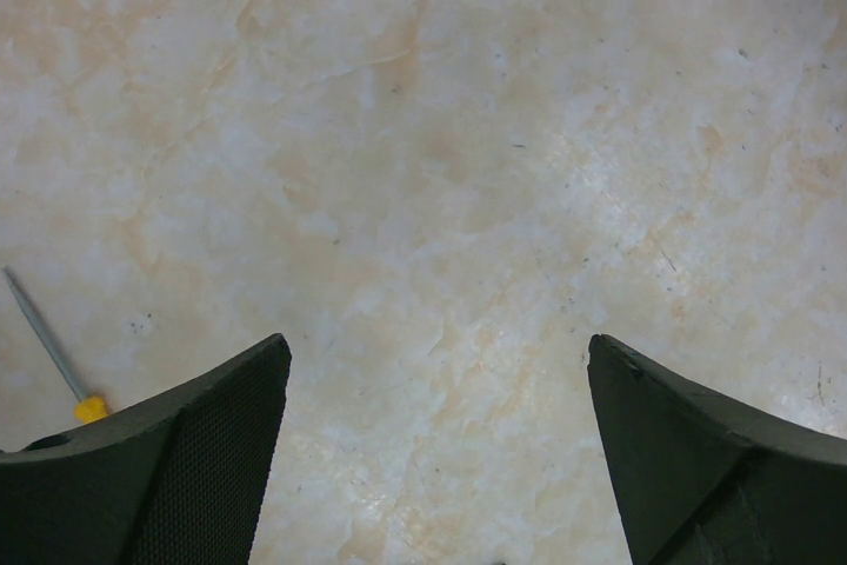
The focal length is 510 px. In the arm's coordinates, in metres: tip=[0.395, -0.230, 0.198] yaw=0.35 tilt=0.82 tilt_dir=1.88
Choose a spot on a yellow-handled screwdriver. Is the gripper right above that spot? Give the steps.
Yellow-handled screwdriver: at (55, 354)
Where the gripper would land: (428, 300)
Gap right in the image ~ -0.231 m
Gap up in the image ~ -0.034 m
Image right, in the arm's axes = (cos(yaw), sin(yaw)) = (cos(0.35), sin(0.35)) = (0.939, 0.343)
Image up, in the arm's axes = (-sin(yaw), cos(yaw)) = (-0.343, 0.939)
Move = gap right * image right + gap up * image up = -0.231 * (0.939, 0.343) + (-0.034) * (-0.343, 0.939) = (-0.205, -0.111) m
Target = tip + move = (0.395, -0.230) + (-0.205, -0.111) = (0.190, -0.341) m
Length of the move = sqrt((-0.205)**2 + (-0.111)**2) = 0.233 m
Lined up (within 0.02 m)? 0.233 >= 0.02, so no
